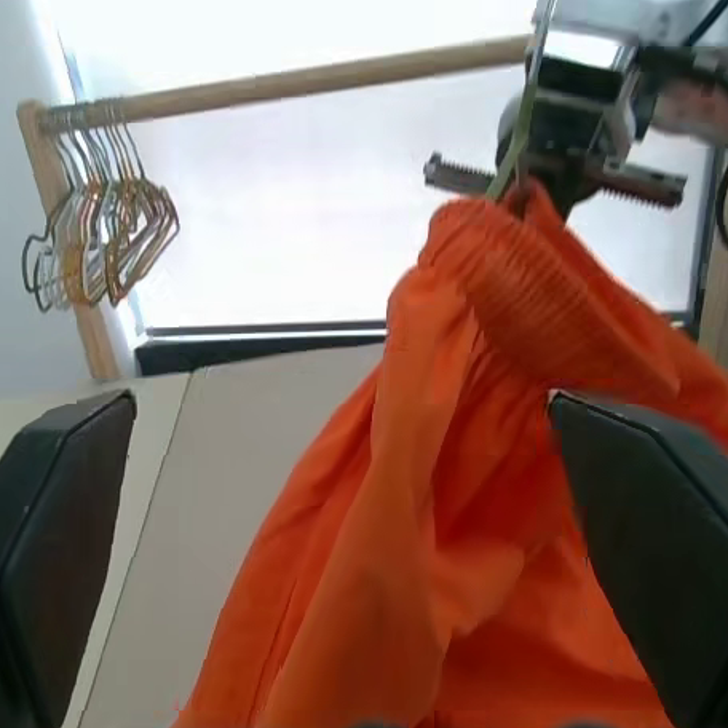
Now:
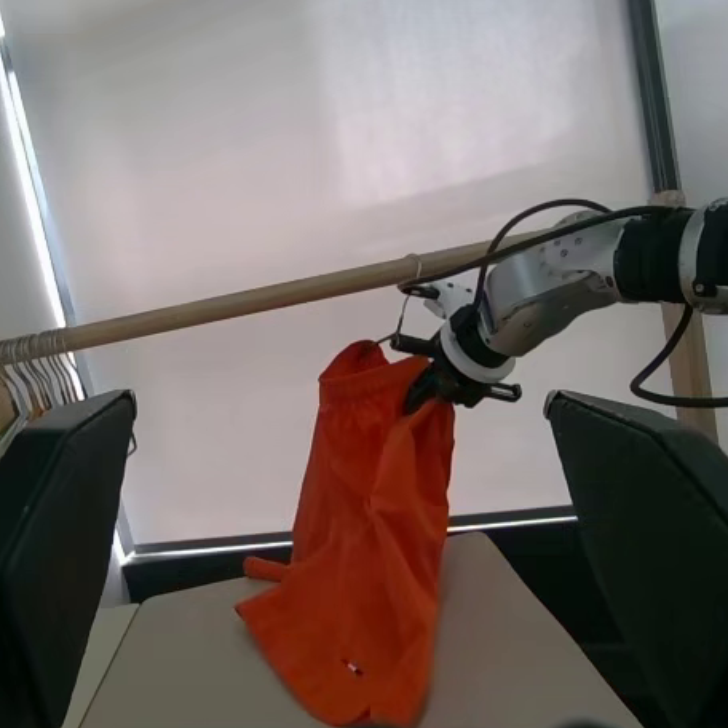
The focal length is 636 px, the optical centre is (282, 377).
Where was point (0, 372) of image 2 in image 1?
[55, 141]
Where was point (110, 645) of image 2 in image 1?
[175, 406]
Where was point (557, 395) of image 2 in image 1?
on the gripper
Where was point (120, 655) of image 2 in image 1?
[187, 413]
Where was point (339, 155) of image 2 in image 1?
out of view
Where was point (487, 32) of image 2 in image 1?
out of view
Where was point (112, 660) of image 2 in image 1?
[180, 417]
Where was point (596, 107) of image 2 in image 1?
out of view
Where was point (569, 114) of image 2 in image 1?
out of view
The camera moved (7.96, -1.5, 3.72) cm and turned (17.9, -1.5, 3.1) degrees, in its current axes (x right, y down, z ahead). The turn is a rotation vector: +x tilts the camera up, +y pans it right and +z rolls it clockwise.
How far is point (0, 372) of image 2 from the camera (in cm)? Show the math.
Same point in image 1: (55, 141)
Lens distortion: small
Corrected for the turn = (55, 141) rotated by (-17.9, 1.5, -3.1) degrees = (80, 362)
Disparity in x = 80 - 0 = 80 px
Pixels from centre = 80 - 282 = -202 px
Depth = (focal length * move right - pixels from centre * move ahead) / disparity = (636 * 7.96 - (-202) * 3.72) / 80 = (5062.56 - (-751.44)) / 80 = 5814 / 80 = 72.7 cm
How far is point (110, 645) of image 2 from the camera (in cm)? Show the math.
Same point in image 1: (175, 406)
Lens distortion: small
Corrected for the turn = (175, 406) rotated by (-17.9, 1.5, -3.1) degrees = (193, 620)
Disparity in x = 193 - 110 = 83 px
Pixels from centre = 193 - 282 = -89 px
Depth = (focal length * move right - pixels from centre * move ahead) / disparity = (636 * 7.96 - (-89) * 3.72) / 83 = (5062.56 - (-331.08)) / 83 = 5393.64 / 83 = 65.0 cm
